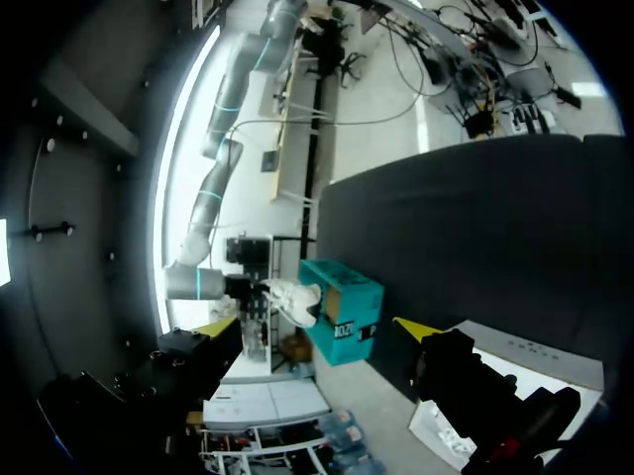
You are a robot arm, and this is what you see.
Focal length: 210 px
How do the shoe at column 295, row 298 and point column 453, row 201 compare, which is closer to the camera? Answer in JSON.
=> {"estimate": "point column 453, row 201"}
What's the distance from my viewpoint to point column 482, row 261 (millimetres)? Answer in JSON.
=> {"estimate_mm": 332}
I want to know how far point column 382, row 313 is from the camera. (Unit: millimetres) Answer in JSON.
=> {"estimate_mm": 628}
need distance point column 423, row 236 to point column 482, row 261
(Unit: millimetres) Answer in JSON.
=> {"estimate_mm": 187}
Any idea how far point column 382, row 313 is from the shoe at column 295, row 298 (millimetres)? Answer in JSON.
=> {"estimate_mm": 298}
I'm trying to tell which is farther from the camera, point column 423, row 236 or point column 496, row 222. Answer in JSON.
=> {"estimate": "point column 423, row 236"}
